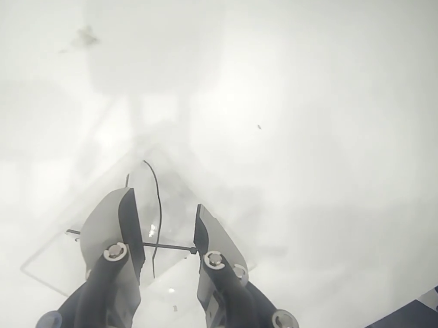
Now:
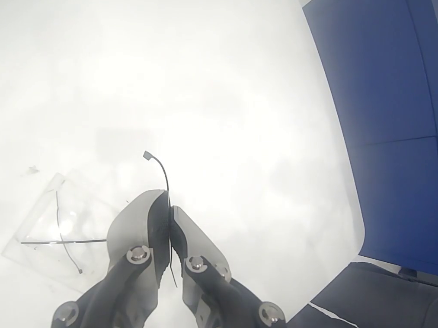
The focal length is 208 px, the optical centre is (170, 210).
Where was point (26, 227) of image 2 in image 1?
[77, 160]
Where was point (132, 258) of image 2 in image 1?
moved
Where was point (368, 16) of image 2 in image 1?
out of view
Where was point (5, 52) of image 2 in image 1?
out of view
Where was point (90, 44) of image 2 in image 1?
out of view
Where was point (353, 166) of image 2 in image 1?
out of view
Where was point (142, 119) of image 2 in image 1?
out of view
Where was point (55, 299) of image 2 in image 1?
hidden
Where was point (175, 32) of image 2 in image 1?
out of view
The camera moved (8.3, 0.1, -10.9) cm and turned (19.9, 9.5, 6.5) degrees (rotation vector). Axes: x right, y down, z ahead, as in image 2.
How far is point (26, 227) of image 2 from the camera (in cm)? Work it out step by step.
Same point in image 1: (77, 160)
Lens distortion: too large to triangulate
Estimated depth ~ 22.6 cm
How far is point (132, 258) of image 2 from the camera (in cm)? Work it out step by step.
Same point in image 1: it moved, so can't triangulate
Estimated depth ~ 9.2 cm
